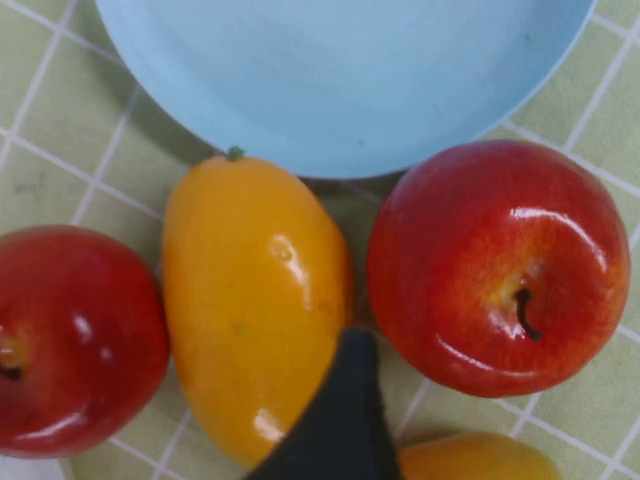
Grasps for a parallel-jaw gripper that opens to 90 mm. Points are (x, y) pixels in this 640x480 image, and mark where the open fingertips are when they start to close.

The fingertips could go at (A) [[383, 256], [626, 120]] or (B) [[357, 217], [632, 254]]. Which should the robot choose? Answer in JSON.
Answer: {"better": "B", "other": "finger_hits_object"}

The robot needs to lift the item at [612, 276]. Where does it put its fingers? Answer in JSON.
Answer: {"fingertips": [[351, 262], [626, 226]]}

